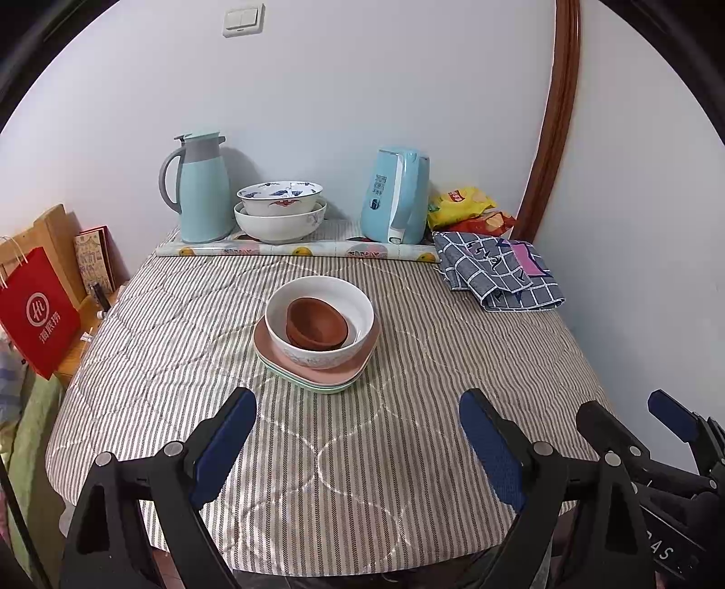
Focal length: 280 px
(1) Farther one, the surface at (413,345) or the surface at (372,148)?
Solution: The surface at (372,148) lies farther out.
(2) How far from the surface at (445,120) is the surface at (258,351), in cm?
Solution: Somewhere around 65.2 centimeters.
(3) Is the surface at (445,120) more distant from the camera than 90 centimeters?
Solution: No
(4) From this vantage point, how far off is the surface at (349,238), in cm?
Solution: Roughly 60.8 centimeters from the viewpoint.
